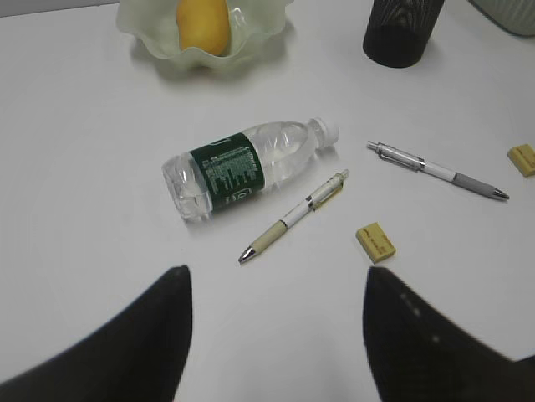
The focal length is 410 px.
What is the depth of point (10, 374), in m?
0.312
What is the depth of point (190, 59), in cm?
47.5
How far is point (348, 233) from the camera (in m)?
0.389
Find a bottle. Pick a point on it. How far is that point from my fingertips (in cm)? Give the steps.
Where the fingertips would meet: pixel (277, 306), depth ~ 12.0 cm
Bottle: pixel (247, 166), depth ~ 36.9 cm
Forward = object depth - fingertip depth = 36.9 - 12.0 = 24.9 cm
Right of the fingertips ~ -2.1 cm
Down from the fingertips ~ -5.2 cm
Total distance = sqrt(forward**2 + right**2 + down**2) = sqrt(24.9**2 + (-2.1)**2 + (-5.2)**2) = 25.5 cm
